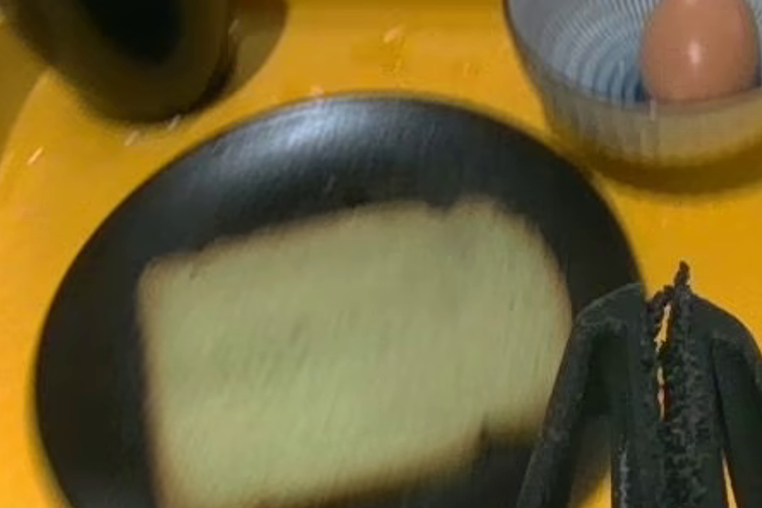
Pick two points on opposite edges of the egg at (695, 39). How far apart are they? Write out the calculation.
True size ≈ 3.8 cm
Edge pixels: (642, 39), (757, 39)
Apparent size = 757 − 642 = 115 px
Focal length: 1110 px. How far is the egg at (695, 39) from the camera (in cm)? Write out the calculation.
Distance from the camera = focal length × true size ÷ apparent size = 1110 × 3.8 ÷ 115 = 36.7 cm
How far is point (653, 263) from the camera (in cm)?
37.1
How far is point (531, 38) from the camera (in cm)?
37.2
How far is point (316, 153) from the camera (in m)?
0.38
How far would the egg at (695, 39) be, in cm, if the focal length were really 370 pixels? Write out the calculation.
Distance from the camera = focal length × true size ÷ apparent size = 370 × 3.8 ÷ 115 = 12.2 cm
